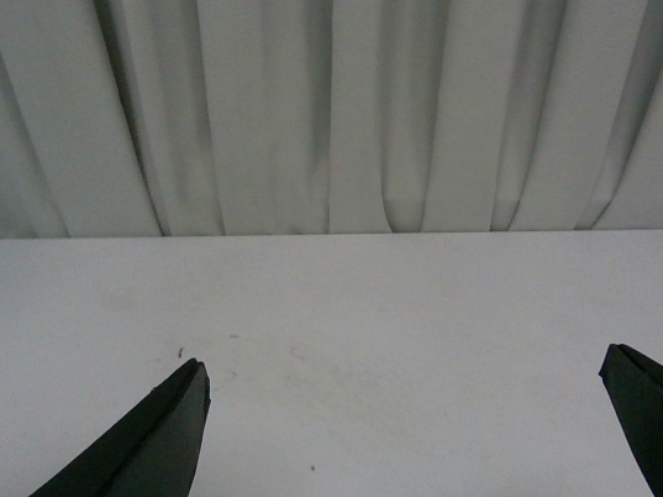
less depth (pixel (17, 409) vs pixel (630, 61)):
Pixel (17, 409)
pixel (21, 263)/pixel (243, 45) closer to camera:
Pixel (243, 45)
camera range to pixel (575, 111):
531 mm
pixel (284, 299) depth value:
571 mm
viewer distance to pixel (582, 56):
499 mm
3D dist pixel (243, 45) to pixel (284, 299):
280 mm
